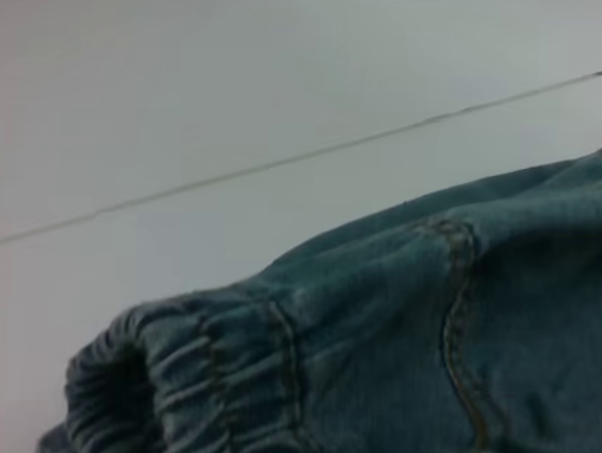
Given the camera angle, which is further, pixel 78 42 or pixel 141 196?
pixel 78 42

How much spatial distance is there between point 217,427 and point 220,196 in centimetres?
18.9

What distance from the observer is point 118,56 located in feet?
1.907

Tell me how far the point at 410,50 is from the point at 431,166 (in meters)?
0.181

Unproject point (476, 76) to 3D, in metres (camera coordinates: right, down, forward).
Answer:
(0.112, -0.096, 0.545)

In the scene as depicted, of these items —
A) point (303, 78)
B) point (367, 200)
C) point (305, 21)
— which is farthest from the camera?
point (305, 21)

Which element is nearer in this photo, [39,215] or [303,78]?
[39,215]

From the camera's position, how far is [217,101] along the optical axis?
510 millimetres

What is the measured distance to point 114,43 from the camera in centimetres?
60.5

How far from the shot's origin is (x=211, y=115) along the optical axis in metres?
0.491

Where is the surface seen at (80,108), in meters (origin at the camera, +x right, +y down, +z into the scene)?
(-0.132, -0.071, 0.500)

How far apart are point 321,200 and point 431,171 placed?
6.4 cm

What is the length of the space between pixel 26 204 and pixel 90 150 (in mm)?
61

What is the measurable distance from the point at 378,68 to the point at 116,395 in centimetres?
36.7

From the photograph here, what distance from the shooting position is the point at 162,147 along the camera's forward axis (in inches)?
17.85

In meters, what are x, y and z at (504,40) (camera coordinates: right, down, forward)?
(0.145, -0.133, 0.608)

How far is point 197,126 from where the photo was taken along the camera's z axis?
1.565 feet

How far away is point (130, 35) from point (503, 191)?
0.346 metres

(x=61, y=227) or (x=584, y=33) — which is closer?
(x=61, y=227)

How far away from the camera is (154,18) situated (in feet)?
2.160

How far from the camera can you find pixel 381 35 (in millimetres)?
618

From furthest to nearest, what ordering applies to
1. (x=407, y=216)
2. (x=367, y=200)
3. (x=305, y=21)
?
(x=305, y=21) → (x=367, y=200) → (x=407, y=216)

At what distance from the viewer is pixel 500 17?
25.75 inches
